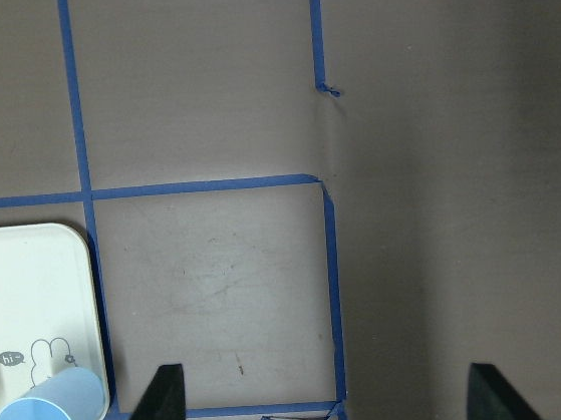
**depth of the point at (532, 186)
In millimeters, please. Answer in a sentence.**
It's about 444 mm away.

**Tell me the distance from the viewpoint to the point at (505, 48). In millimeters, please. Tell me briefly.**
429 mm from the camera.

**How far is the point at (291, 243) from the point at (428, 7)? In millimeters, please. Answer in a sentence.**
The distance is about 258 mm.

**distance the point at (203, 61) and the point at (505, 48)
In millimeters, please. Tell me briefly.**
286 mm

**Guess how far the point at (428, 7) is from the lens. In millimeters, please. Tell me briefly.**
429 mm.

